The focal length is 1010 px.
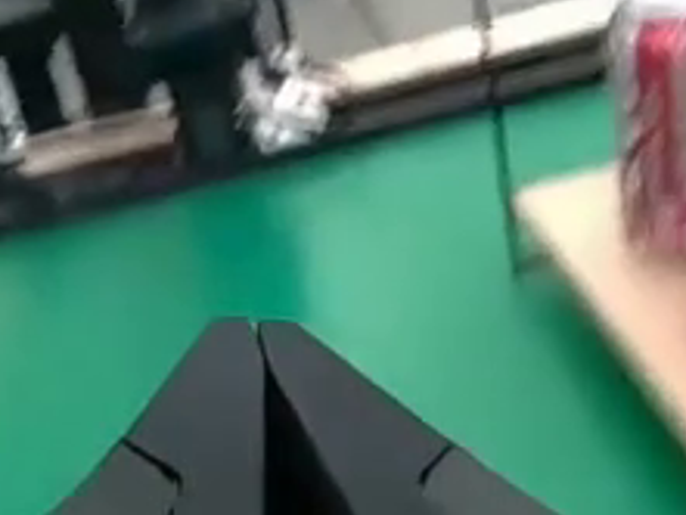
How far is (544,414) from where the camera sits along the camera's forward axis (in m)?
0.506

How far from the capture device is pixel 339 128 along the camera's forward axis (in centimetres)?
77.0

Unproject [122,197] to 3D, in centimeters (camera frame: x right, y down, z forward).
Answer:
(-16.6, -4.5, 74.4)

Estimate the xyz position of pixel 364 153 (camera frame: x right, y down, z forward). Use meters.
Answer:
(0.014, -0.078, 0.762)

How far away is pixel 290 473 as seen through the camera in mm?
85

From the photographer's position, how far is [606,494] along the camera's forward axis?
459 mm

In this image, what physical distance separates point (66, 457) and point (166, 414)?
472 millimetres

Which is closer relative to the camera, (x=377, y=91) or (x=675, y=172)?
(x=675, y=172)

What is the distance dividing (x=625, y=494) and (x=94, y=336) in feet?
1.033

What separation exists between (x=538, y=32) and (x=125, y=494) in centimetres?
81.4

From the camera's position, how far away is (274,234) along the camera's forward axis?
0.683 m

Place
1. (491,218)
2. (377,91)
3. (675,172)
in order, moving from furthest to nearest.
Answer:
(377,91)
(491,218)
(675,172)

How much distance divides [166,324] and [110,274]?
3.26 inches

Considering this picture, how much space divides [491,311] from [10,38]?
0.718 m

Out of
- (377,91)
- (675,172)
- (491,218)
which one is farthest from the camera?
(377,91)

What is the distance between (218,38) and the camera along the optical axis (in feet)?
2.280

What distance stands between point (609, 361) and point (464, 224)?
6.08 inches

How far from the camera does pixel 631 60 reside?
1.510 ft

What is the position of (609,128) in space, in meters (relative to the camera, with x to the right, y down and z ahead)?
(0.176, -0.088, 0.722)

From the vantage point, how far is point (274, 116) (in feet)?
2.504

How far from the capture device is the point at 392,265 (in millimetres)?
633
